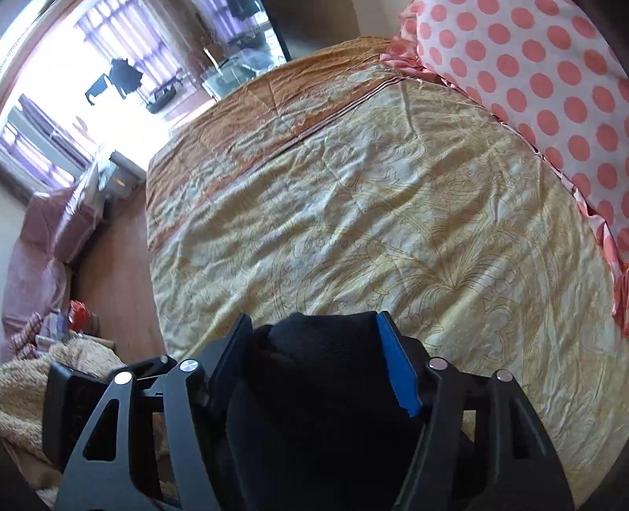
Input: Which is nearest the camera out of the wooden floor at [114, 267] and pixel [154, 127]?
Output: The wooden floor at [114, 267] is closer to the camera.
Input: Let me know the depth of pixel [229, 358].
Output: Estimated at 82 mm.
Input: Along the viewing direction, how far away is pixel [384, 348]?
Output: Around 102 mm.
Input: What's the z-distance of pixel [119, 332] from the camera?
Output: Maybe 1301 mm.
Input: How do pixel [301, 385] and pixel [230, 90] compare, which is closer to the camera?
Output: Pixel [301, 385], it seems.
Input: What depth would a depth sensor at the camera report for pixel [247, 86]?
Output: Roughly 375 mm from the viewpoint.
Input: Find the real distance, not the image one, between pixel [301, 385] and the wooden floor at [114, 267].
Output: I get 2259 mm.
